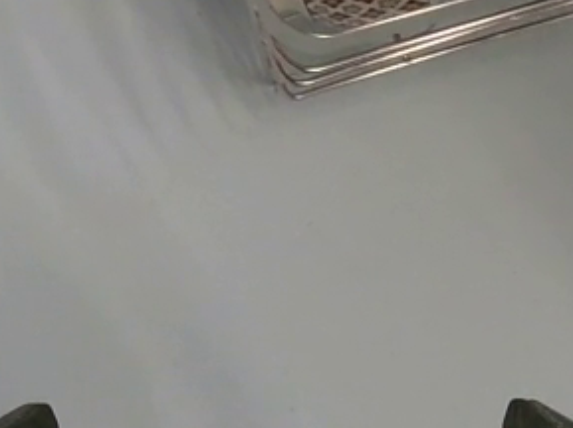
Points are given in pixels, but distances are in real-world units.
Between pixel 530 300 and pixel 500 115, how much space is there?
9.8 cm

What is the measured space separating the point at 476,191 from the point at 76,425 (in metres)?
0.230

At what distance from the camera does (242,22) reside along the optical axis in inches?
16.25

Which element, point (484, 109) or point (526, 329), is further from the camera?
point (484, 109)

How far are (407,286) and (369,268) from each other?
0.021 metres

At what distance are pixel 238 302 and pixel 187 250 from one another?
3.5 centimetres

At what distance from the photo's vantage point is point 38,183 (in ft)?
1.240

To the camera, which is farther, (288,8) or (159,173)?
(159,173)

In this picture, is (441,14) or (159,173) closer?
(441,14)

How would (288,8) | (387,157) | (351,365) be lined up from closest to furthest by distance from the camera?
(288,8) → (351,365) → (387,157)

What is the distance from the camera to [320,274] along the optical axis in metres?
0.382

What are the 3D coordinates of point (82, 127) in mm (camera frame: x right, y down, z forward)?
(-100, -41, 388)

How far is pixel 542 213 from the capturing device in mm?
405

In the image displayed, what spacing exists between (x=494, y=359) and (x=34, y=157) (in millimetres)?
247

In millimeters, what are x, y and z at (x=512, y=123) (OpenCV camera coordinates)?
(119, -46, 416)

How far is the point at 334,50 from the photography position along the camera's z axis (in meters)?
0.349

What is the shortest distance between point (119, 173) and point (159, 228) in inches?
1.32

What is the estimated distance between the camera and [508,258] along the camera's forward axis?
15.59 inches

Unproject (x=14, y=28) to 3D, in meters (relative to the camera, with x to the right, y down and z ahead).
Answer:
(-0.134, -0.090, 0.398)

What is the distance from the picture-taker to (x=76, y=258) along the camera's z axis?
370 mm

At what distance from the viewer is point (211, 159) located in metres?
0.391

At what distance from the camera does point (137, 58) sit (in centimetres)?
40.1

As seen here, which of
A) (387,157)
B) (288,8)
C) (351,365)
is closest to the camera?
(288,8)
